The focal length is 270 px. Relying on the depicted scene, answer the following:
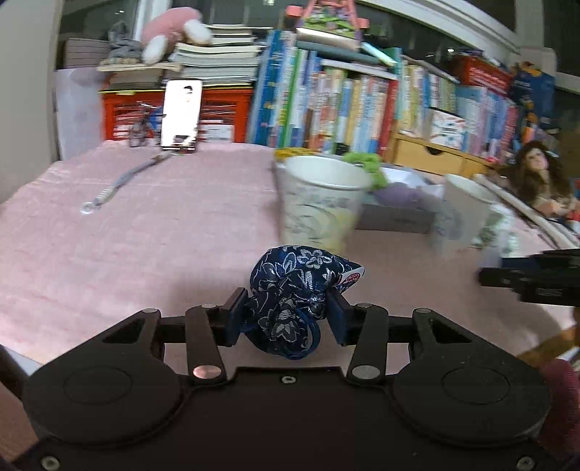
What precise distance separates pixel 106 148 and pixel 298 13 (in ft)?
1.91

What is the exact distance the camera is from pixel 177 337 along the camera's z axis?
0.288ft

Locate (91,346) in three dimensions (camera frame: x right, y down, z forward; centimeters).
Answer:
(-5.8, 3.5, 5.8)

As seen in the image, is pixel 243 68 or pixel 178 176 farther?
pixel 243 68

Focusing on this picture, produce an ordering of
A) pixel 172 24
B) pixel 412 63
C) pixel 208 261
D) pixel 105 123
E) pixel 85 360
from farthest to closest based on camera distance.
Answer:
pixel 412 63, pixel 105 123, pixel 172 24, pixel 208 261, pixel 85 360

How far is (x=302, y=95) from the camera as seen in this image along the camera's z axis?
0.59 m

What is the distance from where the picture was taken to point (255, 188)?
38.3 centimetres

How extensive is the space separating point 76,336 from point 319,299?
0.542ft

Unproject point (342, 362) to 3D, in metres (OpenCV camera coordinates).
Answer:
(0.035, 0.088, 0.159)

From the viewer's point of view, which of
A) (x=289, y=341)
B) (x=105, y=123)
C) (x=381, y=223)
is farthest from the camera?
(x=105, y=123)

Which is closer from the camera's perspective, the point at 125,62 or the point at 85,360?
the point at 85,360

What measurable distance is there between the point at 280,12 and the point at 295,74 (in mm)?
363

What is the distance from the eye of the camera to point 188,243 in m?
0.25

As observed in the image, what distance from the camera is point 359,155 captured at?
1.239 ft

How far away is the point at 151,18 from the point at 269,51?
0.47m

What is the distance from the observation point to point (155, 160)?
42.7 centimetres

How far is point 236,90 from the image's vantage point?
1.698ft

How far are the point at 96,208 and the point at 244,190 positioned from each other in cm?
20.3

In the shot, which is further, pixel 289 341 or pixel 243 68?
pixel 243 68

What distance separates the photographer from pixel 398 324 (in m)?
0.09

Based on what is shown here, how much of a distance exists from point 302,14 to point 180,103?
0.40m

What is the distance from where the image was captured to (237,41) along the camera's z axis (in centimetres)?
50.0

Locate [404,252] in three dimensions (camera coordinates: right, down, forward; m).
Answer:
(0.131, 0.027, 0.285)
